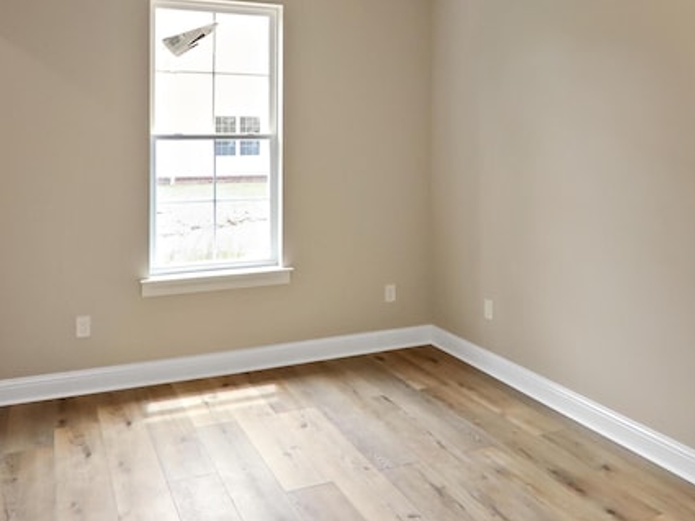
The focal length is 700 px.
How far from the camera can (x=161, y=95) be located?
403 cm

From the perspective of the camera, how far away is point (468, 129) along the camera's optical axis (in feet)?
14.6

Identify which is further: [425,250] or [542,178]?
[425,250]

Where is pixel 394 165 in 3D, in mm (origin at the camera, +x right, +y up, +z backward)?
(317, 641, -4729)

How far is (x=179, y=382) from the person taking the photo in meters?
4.13

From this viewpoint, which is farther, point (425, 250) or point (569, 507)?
point (425, 250)

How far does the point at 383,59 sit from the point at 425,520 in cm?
302

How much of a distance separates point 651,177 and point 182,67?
2.61 metres

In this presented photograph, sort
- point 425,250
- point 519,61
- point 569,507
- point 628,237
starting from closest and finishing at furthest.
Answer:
point 569,507, point 628,237, point 519,61, point 425,250

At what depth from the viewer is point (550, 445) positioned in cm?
337

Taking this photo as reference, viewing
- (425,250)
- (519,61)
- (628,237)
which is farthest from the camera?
(425,250)

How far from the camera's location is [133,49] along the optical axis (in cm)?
387

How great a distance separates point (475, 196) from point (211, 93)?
1.75 m

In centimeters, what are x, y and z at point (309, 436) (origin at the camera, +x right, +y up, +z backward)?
(-19, -87, -343)

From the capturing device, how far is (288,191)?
4390 mm

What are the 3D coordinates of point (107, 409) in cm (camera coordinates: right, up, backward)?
(-130, -81, -372)

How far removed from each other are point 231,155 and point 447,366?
6.25 feet

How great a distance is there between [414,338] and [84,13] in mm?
2928

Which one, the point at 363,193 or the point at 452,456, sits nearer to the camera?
the point at 452,456

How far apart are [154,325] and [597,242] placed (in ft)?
8.19

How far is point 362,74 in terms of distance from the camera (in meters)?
4.55

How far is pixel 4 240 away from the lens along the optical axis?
12.0 ft

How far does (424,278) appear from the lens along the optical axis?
16.1 feet
